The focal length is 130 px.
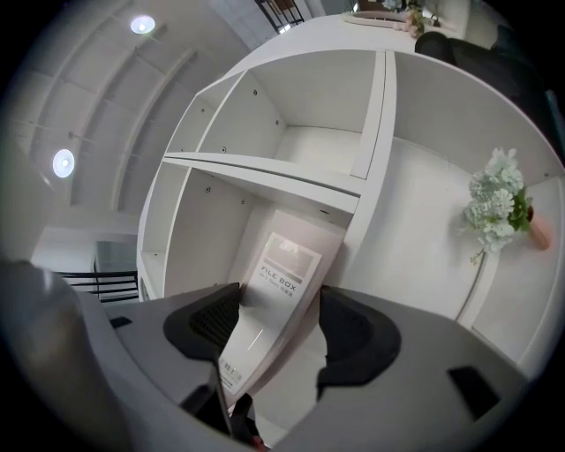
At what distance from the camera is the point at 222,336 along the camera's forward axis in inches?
2.63

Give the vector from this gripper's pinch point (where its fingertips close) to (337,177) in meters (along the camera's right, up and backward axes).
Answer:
(0.059, 0.097, -0.011)

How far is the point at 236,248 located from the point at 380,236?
45.6cm

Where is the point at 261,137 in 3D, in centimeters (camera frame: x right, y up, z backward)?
(-6.3, 26.8, -36.7)

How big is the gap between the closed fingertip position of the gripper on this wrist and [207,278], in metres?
0.398

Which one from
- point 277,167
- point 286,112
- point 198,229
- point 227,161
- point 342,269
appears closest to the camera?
point 342,269

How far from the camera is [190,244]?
30.6 cm

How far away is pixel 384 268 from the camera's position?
28.2cm

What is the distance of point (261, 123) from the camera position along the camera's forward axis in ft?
1.119

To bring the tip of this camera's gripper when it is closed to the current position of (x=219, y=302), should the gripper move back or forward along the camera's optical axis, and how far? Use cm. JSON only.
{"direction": "back", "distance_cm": 4.4}

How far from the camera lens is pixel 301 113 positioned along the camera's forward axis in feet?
1.138

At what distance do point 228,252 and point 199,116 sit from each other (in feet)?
1.865

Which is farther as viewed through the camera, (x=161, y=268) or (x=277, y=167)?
(x=161, y=268)

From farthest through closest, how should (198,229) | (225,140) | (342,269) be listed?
(198,229) → (225,140) → (342,269)

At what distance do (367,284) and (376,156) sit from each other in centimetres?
32.3

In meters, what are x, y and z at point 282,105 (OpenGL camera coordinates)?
(-0.001, 0.369, -0.335)

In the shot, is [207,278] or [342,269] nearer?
[342,269]

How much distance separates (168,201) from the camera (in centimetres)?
46.2

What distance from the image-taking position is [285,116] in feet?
1.274

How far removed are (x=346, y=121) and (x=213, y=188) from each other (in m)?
0.413

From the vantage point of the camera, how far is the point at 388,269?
0.276 meters

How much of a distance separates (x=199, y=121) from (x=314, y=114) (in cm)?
45.9

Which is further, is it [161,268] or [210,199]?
[161,268]

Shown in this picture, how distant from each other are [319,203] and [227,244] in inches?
14.84

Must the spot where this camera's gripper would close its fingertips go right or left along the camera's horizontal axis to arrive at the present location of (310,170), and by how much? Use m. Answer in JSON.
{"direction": "right", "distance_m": 0.036}

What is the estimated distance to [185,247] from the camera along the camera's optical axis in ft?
0.977

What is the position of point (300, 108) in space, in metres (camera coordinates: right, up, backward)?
(0.055, 0.347, -0.324)
